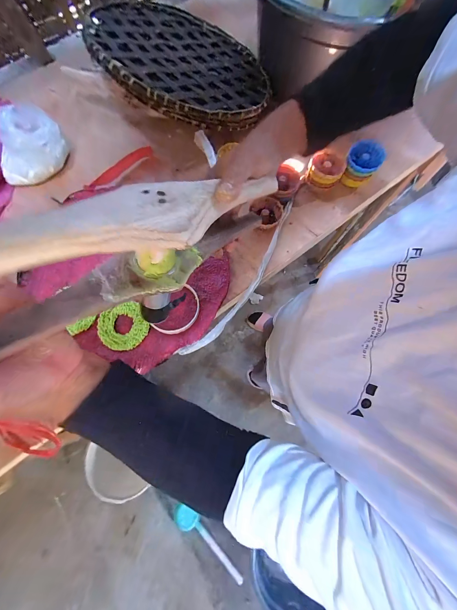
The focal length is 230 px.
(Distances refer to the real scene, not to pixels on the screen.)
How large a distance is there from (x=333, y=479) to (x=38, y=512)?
0.765 meters

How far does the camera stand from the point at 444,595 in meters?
0.124

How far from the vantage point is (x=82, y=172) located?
1.547 ft

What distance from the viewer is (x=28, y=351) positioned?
0.168 meters

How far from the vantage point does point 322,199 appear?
0.460 m

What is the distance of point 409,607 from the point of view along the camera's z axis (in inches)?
5.18

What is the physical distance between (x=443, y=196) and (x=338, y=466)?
0.833ft

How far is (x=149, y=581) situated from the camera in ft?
2.429

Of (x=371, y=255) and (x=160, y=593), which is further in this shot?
(x=160, y=593)

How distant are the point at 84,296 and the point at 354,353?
26.4 cm

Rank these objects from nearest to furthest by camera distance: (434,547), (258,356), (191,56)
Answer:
(434,547), (191,56), (258,356)

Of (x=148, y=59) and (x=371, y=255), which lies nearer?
(x=371, y=255)

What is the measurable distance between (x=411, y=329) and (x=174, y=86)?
0.506 meters

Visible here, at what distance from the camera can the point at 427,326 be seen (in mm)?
194

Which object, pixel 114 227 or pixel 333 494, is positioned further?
pixel 333 494

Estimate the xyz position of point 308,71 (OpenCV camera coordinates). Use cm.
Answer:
(15.0, -43.8, 44.1)

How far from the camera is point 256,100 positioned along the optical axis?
0.448m

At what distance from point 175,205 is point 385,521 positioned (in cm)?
25.9

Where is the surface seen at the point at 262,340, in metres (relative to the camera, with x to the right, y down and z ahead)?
(0.190, 0.199, 1.307)

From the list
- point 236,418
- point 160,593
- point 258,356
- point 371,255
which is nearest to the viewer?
point 371,255

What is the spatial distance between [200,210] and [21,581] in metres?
0.803

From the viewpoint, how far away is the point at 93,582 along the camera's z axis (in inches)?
23.49

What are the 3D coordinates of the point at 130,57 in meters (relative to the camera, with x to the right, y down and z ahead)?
(-0.166, -0.418, 0.394)
